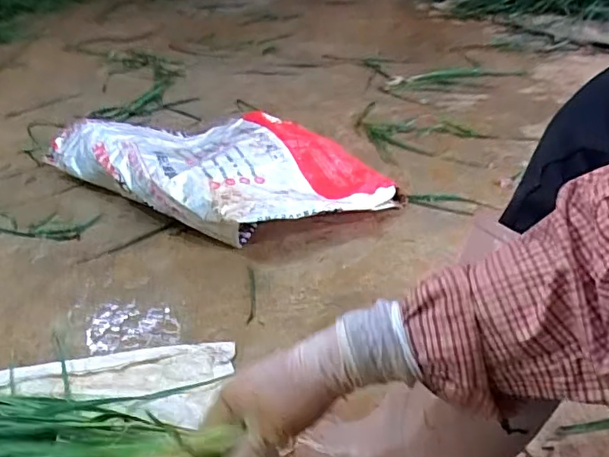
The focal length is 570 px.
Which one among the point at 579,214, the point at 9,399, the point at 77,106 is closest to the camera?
the point at 579,214

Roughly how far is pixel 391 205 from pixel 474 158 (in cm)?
37.4

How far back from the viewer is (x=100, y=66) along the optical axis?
201.2 cm

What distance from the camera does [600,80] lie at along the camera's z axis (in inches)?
18.19

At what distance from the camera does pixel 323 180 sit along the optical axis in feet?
3.61

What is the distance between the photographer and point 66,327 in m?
0.83

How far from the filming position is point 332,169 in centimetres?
113.9

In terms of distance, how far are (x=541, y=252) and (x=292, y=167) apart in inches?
29.74

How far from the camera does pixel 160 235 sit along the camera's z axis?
106.6cm

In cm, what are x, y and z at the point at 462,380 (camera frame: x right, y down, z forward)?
(10.7, 10.3, 38.4)

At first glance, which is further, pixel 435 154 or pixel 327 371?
pixel 435 154

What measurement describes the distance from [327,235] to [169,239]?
29.3 cm

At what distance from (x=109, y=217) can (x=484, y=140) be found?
946 mm

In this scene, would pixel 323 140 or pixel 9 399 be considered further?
pixel 323 140

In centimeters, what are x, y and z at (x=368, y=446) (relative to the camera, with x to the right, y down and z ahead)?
(6.0, 20.4, 53.1)

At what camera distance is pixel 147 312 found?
857 mm

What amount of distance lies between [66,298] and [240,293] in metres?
0.27

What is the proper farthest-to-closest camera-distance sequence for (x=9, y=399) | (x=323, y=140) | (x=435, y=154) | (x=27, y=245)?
(x=435, y=154) → (x=323, y=140) → (x=27, y=245) → (x=9, y=399)

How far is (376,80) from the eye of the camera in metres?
1.95

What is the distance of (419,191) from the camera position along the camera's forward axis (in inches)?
47.60

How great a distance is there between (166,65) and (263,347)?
157.0 centimetres

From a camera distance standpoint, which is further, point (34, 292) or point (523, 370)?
point (34, 292)

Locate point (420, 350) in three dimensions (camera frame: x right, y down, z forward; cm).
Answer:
(7.8, 8.3, 38.4)
